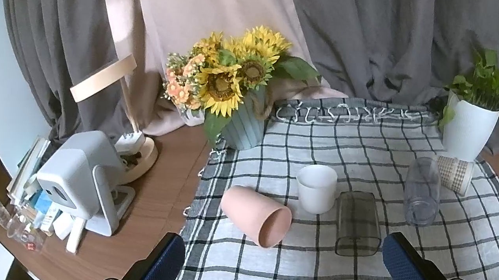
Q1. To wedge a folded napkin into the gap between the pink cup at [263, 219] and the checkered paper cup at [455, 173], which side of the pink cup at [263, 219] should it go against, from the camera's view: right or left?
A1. right

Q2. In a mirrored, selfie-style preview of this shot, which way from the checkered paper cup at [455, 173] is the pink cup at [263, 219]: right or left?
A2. right

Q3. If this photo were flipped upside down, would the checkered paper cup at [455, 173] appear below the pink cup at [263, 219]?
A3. yes

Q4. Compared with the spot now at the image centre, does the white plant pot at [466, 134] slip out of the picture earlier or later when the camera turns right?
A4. later

